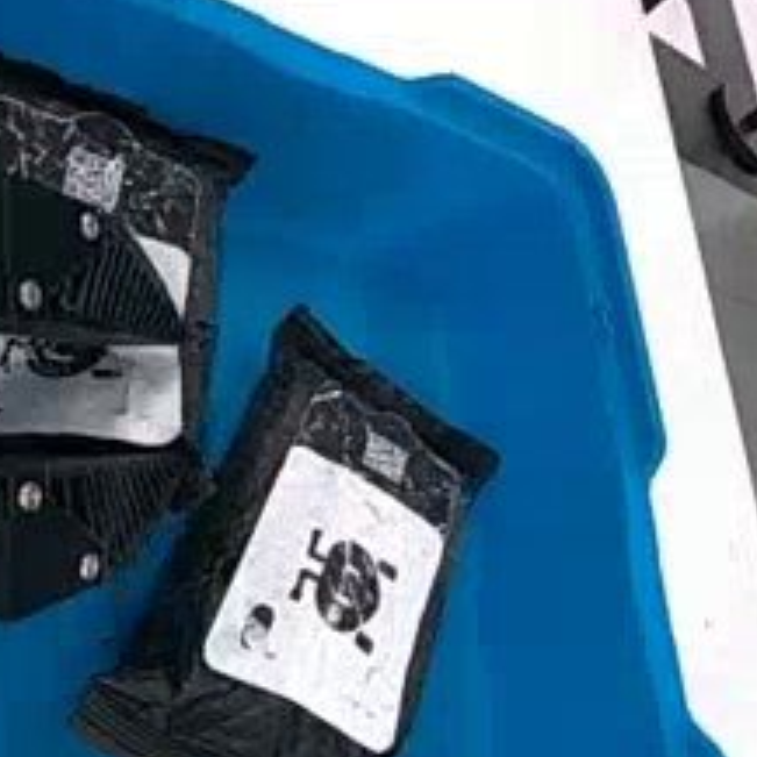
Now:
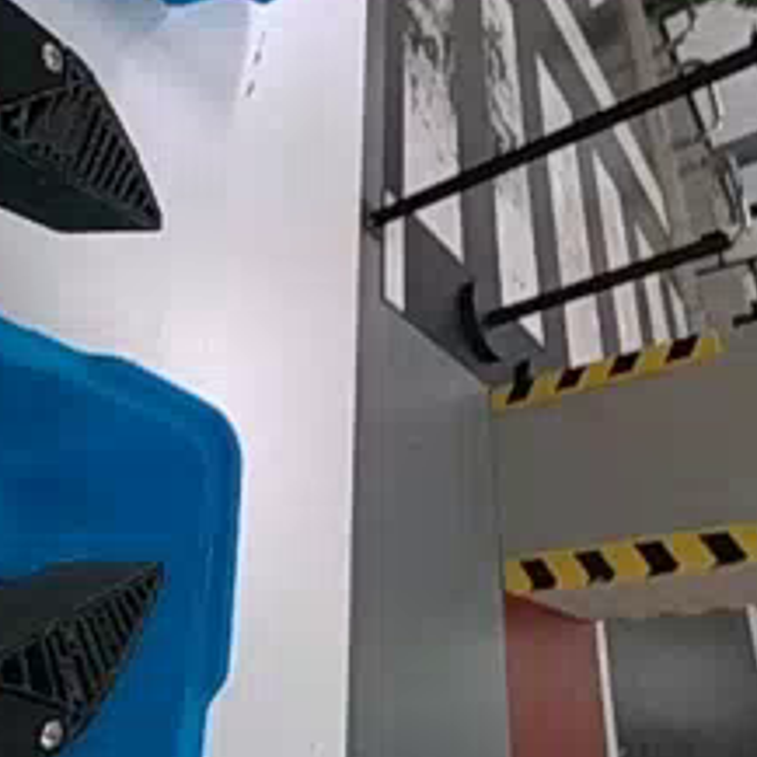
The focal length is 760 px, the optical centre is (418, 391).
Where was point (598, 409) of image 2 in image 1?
out of view
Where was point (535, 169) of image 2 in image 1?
out of view
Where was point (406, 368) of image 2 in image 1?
hidden
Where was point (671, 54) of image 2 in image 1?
out of view
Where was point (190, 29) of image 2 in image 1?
out of view
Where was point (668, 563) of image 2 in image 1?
out of view
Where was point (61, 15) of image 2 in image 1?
out of view
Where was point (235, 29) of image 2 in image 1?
out of view
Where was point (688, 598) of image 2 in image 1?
out of view
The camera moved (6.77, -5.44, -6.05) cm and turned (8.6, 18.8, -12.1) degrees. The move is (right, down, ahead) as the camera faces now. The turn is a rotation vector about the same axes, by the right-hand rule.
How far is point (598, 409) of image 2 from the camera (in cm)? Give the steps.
In image 1: out of view, so can't triangulate
Estimated depth: about 244.3 cm
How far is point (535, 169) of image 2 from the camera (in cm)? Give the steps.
In image 1: out of view, so can't triangulate
Estimated depth: about 398.3 cm
